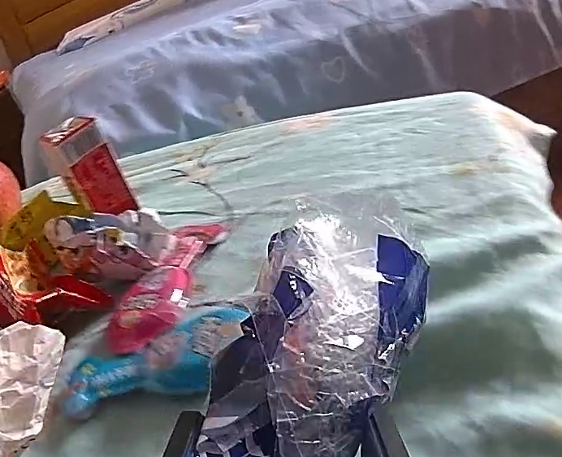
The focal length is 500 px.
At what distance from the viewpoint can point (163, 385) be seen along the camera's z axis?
0.638ft

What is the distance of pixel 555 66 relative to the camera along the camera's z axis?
84.3 centimetres

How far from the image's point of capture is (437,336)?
178 millimetres

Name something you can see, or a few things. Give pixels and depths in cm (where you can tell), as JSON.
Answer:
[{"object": "upright red-and-white carton", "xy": [84, 162], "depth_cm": 30.9}, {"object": "light blue wrapper", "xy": [141, 369], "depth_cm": 20.3}, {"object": "pink wrapper", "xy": [153, 308], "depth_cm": 23.3}, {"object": "crinkled blue-and-clear plastic wrapper", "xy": [320, 341]}, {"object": "red snack packet", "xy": [19, 292], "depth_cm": 24.2}]

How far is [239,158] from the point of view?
0.38 m

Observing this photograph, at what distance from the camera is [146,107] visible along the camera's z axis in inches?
21.78

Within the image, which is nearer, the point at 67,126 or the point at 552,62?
the point at 67,126

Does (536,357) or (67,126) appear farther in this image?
(67,126)

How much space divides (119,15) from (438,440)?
228.3cm

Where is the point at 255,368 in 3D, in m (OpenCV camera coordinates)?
(-0.006, 0.032, 0.111)

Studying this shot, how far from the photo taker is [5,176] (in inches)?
15.79

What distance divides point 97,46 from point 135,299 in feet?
5.23

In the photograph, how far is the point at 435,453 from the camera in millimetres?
144

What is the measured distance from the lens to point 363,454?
0.10 m

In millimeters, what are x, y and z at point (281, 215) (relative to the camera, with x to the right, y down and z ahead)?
(0, -8, 295)

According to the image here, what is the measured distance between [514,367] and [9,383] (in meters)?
0.18

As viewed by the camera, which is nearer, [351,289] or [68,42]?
[351,289]

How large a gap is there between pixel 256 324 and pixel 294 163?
23.9 cm
